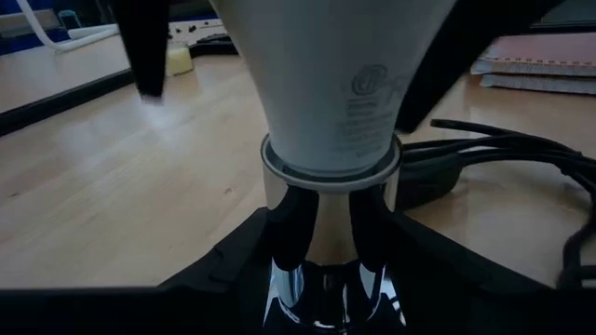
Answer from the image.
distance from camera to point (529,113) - 24.9cm
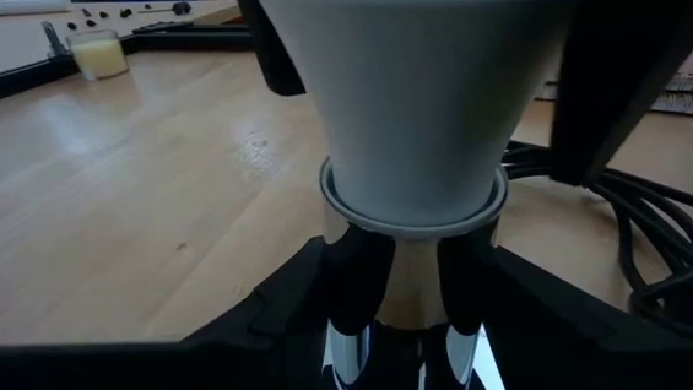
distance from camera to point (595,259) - 16.4cm
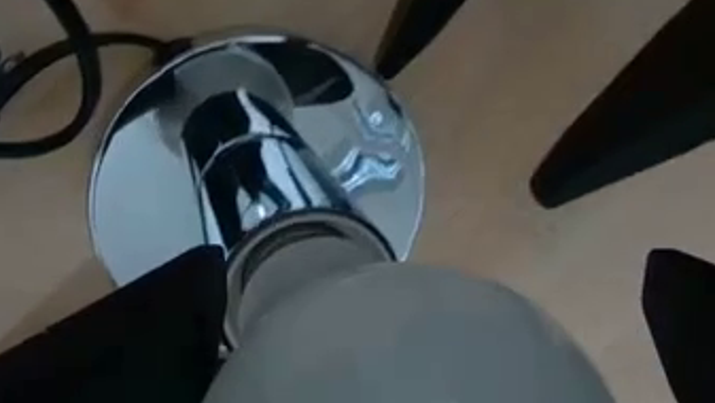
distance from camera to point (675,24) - 15.4cm
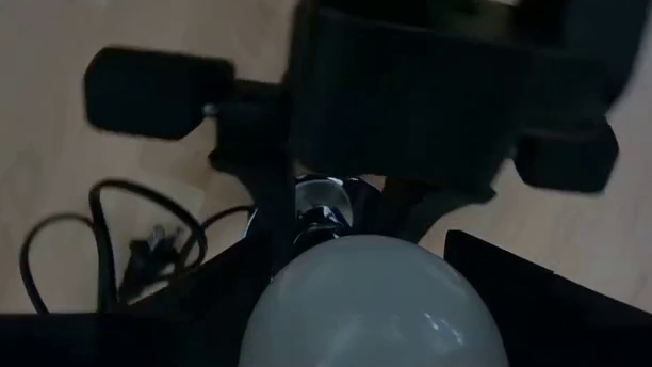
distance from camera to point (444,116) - 6.2cm
